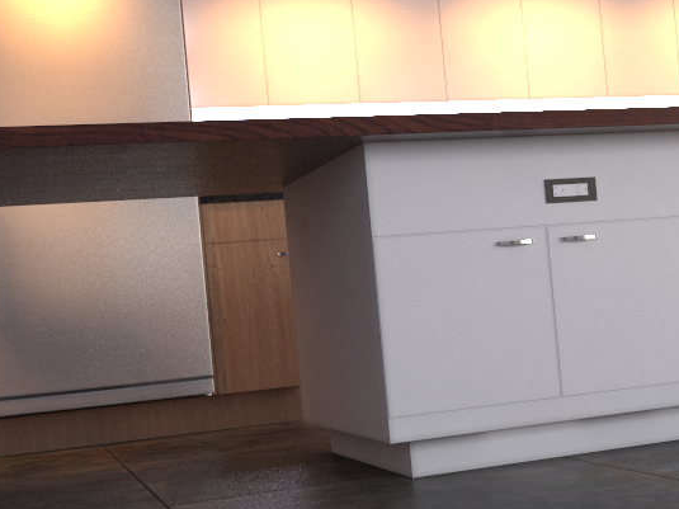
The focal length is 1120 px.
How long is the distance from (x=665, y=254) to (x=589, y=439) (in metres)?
0.58

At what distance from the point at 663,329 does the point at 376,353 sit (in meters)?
0.87

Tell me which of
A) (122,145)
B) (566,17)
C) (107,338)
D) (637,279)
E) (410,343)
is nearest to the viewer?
(122,145)

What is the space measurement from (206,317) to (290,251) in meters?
1.21

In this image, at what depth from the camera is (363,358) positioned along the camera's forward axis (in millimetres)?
3134

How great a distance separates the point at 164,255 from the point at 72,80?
826mm

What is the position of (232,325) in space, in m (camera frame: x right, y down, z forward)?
(-0.47, 0.32, 5.01)

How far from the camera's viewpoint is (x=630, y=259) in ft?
10.5

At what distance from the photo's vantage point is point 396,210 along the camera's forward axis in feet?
9.90

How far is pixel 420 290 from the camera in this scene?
3020 mm

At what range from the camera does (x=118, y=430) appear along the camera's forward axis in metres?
4.88

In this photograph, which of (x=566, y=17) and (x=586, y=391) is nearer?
(x=586, y=391)

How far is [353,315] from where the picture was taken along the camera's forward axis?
126 inches

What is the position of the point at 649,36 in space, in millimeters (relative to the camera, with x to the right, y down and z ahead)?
(1759, -1239, 6374)

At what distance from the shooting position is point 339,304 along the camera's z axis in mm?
3319

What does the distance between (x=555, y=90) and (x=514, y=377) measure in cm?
341

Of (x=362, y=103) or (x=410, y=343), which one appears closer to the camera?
(x=410, y=343)

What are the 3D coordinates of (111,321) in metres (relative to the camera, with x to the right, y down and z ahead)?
(-0.96, 0.29, 4.79)

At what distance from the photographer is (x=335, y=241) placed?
3312 millimetres

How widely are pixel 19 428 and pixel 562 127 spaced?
282cm

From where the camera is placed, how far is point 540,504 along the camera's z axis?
2460 millimetres

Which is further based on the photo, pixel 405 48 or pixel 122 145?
pixel 405 48

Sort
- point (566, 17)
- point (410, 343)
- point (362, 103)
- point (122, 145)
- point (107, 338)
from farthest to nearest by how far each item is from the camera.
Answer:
point (566, 17)
point (362, 103)
point (107, 338)
point (410, 343)
point (122, 145)
